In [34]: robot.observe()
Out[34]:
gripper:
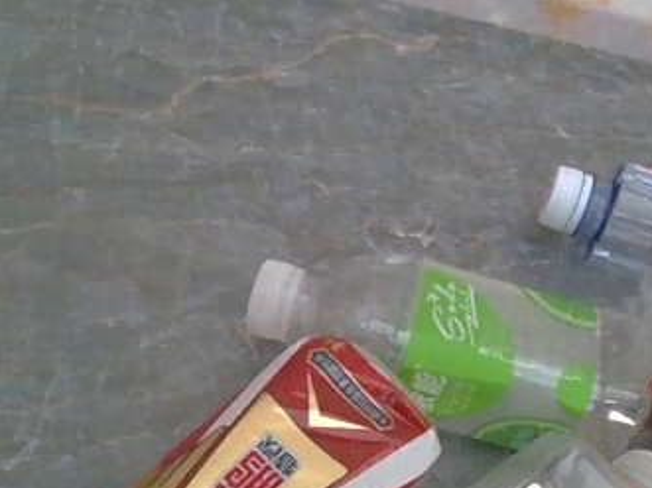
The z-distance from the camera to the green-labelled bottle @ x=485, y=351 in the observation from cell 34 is 28.9 cm.
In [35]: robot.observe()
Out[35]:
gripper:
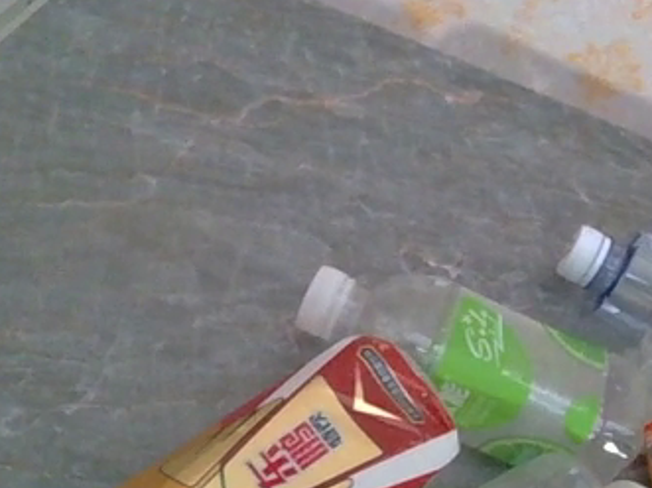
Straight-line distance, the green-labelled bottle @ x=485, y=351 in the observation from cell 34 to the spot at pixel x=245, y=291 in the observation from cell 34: 12.4 cm.
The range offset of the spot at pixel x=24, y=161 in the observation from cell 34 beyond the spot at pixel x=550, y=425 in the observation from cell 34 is 10.6 cm.
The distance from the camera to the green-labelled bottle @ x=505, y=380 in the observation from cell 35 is 32.4 cm.
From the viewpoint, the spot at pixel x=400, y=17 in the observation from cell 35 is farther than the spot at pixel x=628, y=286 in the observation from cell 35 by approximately 17.2 cm.
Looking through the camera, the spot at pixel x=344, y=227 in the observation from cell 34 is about 39.8 cm away.
